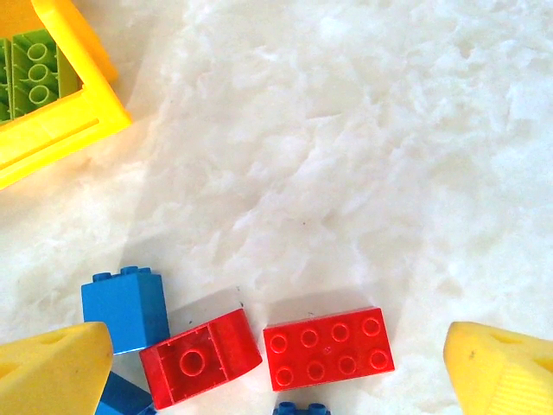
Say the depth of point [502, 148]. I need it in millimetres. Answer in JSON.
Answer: {"estimate_mm": 211}
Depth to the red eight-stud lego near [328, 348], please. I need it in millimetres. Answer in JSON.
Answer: {"estimate_mm": 173}
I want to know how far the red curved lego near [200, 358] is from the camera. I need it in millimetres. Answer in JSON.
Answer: {"estimate_mm": 179}
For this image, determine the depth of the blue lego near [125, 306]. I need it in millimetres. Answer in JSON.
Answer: {"estimate_mm": 175}
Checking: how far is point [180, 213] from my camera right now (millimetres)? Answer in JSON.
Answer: {"estimate_mm": 217}
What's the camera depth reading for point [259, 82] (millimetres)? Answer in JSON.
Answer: {"estimate_mm": 234}
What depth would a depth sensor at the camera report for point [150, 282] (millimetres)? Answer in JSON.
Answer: {"estimate_mm": 193}
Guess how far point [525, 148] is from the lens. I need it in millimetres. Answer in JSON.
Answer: {"estimate_mm": 210}
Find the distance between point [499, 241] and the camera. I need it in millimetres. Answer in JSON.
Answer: {"estimate_mm": 200}
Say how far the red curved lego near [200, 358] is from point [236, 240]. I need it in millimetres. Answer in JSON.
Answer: {"estimate_mm": 69}
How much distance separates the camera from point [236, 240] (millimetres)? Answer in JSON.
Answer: {"estimate_mm": 211}
